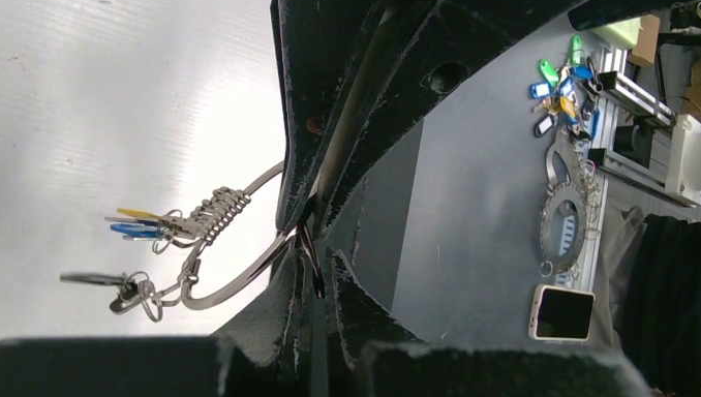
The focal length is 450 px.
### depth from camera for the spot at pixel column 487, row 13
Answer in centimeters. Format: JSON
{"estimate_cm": 8.1}

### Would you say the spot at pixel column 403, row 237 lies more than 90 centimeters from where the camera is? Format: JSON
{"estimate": false}

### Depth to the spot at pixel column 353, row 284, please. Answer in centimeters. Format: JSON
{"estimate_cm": 10.8}

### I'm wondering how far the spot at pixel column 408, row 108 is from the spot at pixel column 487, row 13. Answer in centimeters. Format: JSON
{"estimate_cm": 3.1}

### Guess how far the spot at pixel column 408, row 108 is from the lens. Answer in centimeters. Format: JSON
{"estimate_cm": 10.7}

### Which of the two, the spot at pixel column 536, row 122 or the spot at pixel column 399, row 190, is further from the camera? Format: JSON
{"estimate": "spot at pixel column 536, row 122"}

